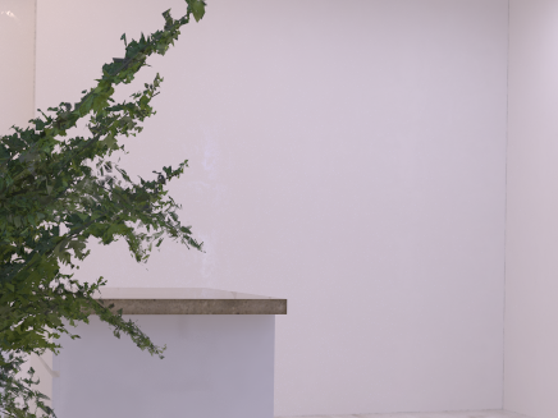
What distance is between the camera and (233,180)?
6.83m

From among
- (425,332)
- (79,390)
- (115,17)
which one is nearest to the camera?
(79,390)

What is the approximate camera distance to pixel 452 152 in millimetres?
7215

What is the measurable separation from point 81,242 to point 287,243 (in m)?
6.28

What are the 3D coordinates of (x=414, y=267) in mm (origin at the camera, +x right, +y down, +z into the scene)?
(853, 372, 7119)

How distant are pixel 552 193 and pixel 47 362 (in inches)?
160

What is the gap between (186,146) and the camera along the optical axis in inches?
266

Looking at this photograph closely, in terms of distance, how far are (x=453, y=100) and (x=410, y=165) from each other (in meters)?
0.52

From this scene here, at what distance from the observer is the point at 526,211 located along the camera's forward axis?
277 inches

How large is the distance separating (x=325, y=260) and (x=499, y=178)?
130 centimetres

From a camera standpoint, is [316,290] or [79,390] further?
[316,290]

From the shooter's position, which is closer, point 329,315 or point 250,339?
point 250,339

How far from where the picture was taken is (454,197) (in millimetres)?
7209

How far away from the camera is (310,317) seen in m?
6.93

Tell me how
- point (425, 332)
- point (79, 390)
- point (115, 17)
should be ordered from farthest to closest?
point (425, 332)
point (115, 17)
point (79, 390)

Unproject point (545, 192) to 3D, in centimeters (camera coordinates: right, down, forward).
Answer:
(162, -10, 679)

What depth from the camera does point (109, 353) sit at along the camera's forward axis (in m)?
3.32

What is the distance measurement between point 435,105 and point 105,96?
6798mm

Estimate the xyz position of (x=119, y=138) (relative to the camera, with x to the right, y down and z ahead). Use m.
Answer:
(-0.91, -0.40, 6.66)

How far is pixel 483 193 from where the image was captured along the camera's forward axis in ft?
23.8

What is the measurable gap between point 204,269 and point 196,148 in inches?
28.0

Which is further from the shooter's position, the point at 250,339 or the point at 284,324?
the point at 284,324

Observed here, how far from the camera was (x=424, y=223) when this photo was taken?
7147mm
